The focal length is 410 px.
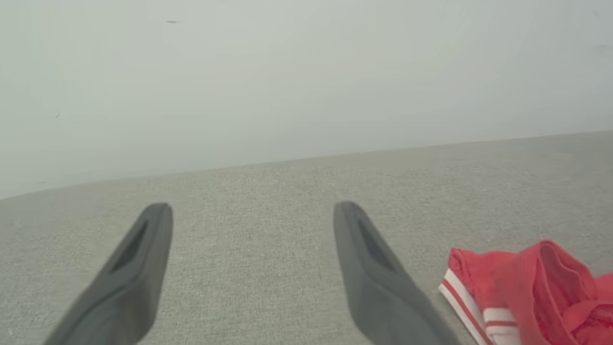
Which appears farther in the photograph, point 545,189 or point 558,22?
point 558,22

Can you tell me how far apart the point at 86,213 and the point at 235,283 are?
8.50 inches

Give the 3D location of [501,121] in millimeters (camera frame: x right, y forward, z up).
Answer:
(318, 700, 83)

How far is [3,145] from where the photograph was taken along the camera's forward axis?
0.619 meters

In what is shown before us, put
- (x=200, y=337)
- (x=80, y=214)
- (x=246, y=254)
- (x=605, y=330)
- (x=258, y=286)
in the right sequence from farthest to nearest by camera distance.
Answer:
1. (x=80, y=214)
2. (x=246, y=254)
3. (x=258, y=286)
4. (x=200, y=337)
5. (x=605, y=330)

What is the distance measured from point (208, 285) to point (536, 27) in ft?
2.022

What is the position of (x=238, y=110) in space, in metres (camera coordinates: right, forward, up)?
(-0.106, 0.637, 0.098)

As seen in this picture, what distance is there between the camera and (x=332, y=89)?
0.641 meters

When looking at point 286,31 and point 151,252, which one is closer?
point 151,252

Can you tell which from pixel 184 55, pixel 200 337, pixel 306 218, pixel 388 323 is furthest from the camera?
pixel 184 55

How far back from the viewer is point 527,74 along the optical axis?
26.33 inches

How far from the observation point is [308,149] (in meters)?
0.679

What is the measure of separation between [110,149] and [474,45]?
1.933 ft

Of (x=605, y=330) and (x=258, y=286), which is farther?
(x=258, y=286)

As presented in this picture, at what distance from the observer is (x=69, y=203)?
0.439m

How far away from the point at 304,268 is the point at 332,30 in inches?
16.05

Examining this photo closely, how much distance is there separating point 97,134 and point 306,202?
0.417 meters

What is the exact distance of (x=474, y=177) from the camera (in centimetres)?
42.0

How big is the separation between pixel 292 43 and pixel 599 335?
1.685 feet

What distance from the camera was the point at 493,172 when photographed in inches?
16.87

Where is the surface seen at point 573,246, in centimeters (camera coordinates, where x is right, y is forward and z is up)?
(19.8, 31.6, -5.5)

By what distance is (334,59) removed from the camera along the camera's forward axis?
62.2 centimetres

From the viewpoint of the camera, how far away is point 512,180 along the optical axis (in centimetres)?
41.2
